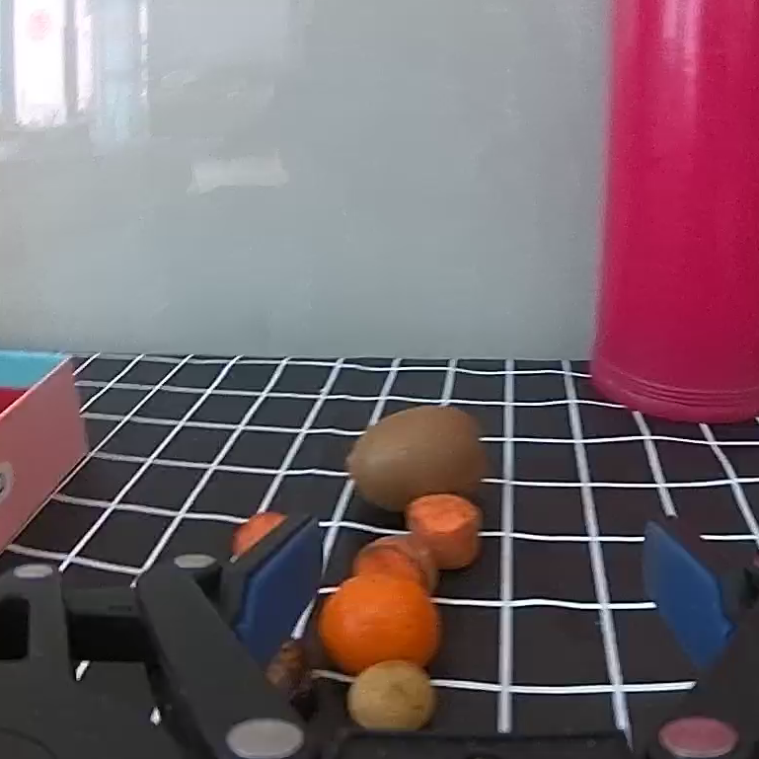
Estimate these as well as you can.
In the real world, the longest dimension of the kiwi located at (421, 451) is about 6.1 centimetres.
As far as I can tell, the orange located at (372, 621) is 22.7 centimetres from the camera.
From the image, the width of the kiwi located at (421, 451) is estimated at 3.9 centimetres.
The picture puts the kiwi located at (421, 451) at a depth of 31.8 centimetres.
